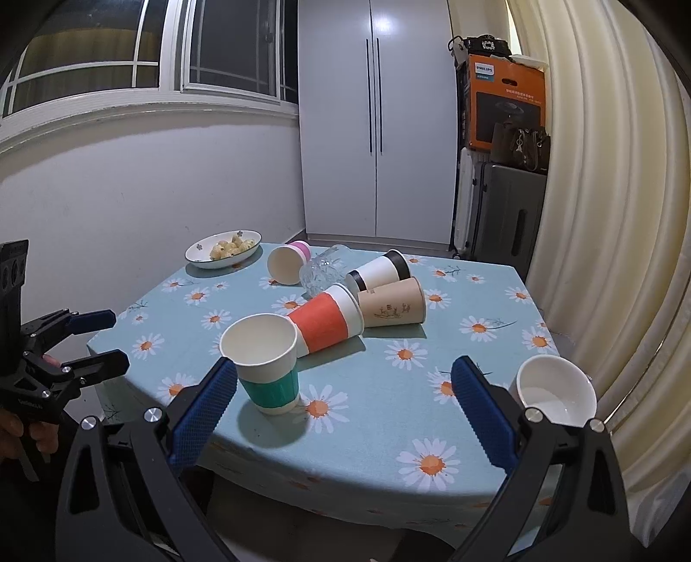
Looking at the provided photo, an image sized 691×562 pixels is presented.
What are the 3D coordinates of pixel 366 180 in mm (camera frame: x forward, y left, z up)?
(1597, -154, 678)

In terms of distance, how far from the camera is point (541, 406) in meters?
0.214

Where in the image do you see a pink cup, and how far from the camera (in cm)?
(287, 264), 48.3 cm

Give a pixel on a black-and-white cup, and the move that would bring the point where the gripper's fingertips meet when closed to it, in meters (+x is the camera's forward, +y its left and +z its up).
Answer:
(381, 269), offset (0.288, -0.060, 0.064)

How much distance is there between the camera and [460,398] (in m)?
0.098

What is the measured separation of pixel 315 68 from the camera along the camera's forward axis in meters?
1.277

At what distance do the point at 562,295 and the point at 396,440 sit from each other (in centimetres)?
109.2

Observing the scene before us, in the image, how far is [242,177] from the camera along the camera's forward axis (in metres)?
1.150

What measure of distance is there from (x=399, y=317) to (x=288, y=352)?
18.5cm

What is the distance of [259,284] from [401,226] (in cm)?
135.8

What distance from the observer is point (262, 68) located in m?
1.090

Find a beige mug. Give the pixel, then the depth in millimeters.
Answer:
(555, 389), 211 millimeters

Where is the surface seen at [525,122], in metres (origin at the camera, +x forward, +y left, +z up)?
(0.899, -0.923, 0.825)

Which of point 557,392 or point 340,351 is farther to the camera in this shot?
point 340,351

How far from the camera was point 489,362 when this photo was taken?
0.302 metres

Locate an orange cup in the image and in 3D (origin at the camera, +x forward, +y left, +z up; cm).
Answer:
(328,322), at (31.8, 1.7, -4.3)

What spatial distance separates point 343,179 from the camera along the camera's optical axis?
1628 mm

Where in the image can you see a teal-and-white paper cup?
[264, 363]

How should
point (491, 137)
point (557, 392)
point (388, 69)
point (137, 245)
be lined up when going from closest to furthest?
1. point (557, 392)
2. point (137, 245)
3. point (491, 137)
4. point (388, 69)

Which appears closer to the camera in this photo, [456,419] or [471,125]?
[456,419]

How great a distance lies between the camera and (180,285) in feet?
1.697

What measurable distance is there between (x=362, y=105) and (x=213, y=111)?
3.020 ft

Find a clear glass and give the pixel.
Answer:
(321, 268)
